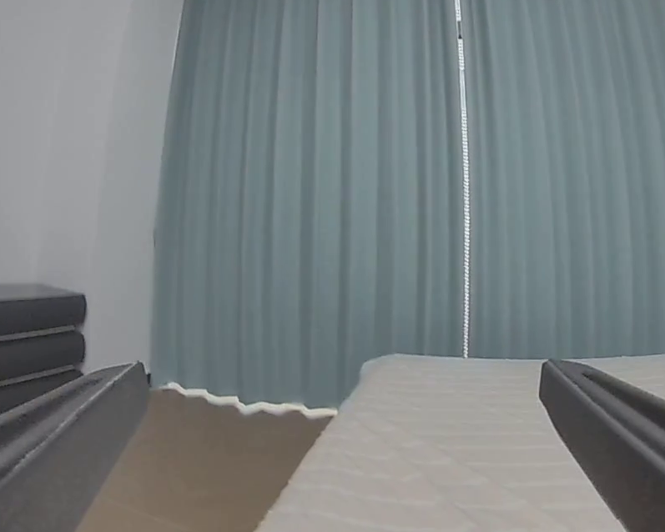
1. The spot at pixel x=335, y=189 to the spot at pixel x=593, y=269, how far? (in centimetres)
~125.8 centimetres
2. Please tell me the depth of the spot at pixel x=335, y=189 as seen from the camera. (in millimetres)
~2059 millimetres
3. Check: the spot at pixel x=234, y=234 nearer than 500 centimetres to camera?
Yes
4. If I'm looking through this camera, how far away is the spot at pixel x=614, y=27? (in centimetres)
~168.2 centimetres
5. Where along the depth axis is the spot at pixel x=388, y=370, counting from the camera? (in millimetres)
~1537 millimetres
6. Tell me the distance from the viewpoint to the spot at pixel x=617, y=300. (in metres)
~1.780 metres
